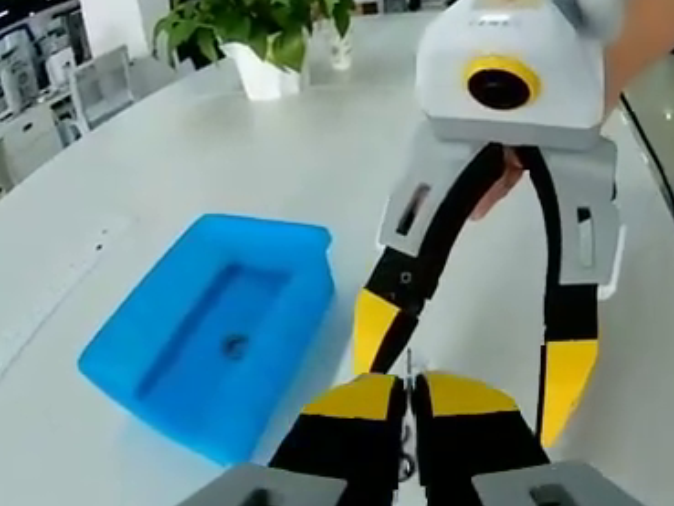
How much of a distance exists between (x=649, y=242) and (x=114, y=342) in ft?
1.373

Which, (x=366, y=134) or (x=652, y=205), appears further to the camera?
(x=366, y=134)

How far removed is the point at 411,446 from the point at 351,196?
10.13 inches

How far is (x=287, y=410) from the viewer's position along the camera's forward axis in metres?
0.222

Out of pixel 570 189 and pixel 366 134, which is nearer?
pixel 570 189

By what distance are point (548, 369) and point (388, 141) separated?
1.273 ft

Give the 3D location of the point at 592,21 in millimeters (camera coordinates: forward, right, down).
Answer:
(95, 88, -81)

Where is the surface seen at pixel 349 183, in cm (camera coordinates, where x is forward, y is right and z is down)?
(40.3, 1.3, -7.3)

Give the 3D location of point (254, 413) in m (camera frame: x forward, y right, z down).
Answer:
(0.201, -0.049, 0.090)

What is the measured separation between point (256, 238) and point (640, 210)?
0.341 meters

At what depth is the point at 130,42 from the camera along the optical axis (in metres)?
2.442

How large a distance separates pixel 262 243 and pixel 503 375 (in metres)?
0.195

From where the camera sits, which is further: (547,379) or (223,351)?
(223,351)

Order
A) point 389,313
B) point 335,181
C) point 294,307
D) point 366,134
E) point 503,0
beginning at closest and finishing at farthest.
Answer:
point 503,0 → point 389,313 → point 294,307 → point 335,181 → point 366,134

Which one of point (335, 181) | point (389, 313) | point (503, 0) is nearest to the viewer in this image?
point (503, 0)

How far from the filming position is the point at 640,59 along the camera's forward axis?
0.152 meters

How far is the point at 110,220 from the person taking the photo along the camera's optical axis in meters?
0.448

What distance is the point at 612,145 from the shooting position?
5.03 inches

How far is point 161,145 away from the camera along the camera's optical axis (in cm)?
62.7

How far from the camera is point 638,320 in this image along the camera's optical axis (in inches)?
7.90

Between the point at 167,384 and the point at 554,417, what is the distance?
23.9cm

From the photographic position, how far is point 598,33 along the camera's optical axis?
0.099 metres

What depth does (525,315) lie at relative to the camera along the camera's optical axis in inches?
9.25
